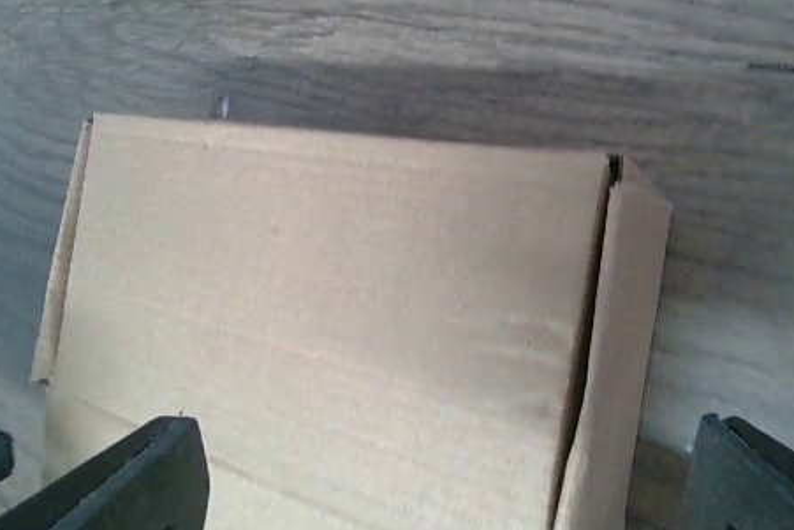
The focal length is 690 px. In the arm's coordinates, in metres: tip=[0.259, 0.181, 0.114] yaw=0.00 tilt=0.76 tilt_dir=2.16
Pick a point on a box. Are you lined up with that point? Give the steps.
Box: at (398, 328)
Where the gripper would land if lowered vertically: (564, 417)
Gap right in the image: about -0.039 m
Gap up in the image: about 0.018 m
Image right, in the arm's axes = (cos(yaw), sin(yaw)) = (cos(0.00), sin(0.00)) = (1.000, 0.000)
Image up, in the arm's axes = (-sin(yaw), cos(yaw)) = (0.000, 1.000)
Move = gap right * image right + gap up * image up = -0.039 * (1.000, 0.000) + 0.018 * (0.000, 1.000) = (-0.039, 0.018) m
New position = tip + move = (0.259, 0.181) + (-0.039, 0.018) = (0.220, 0.199) m
Length of the move = sqrt((-0.039)^2 + 0.018^2) = 0.043 m
Lined up (within 0.02 m)? 0.043 >= 0.02, so no
